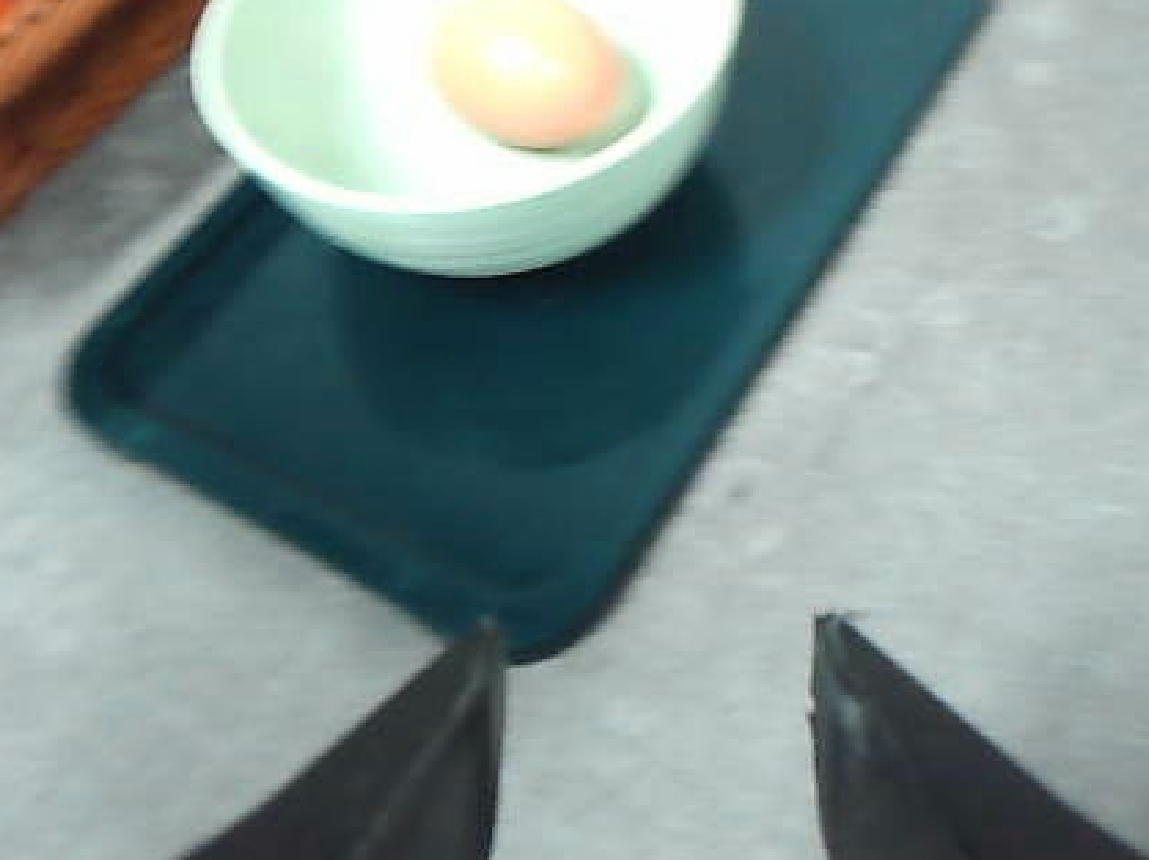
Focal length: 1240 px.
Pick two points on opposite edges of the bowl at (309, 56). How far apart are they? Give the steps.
Physical span ≈ 13.1 cm
Opposite edges: (191, 61), (729, 61)
Span in the image = 729 − 191 = 538 px
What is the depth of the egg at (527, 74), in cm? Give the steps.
Physical span ≈ 4.2 cm
Opposite edges: (476, 126), (587, 15)
Span in the image = √((587 − 476)² + (126 − 15)²) = 157 px
Distance = focal length × physical span ÷ span in the image = 1240 × 4.2 ÷ 157 = 33.2 cm
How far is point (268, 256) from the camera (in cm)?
34.8
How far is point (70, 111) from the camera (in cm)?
36.7
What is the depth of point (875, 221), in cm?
34.0
